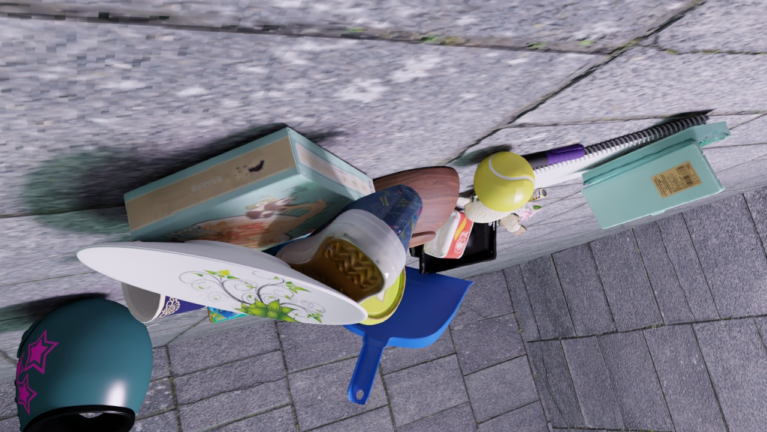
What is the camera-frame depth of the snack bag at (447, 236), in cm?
86.2
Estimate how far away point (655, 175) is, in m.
0.677
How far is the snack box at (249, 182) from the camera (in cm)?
48.0
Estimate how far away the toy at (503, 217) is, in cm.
77.6
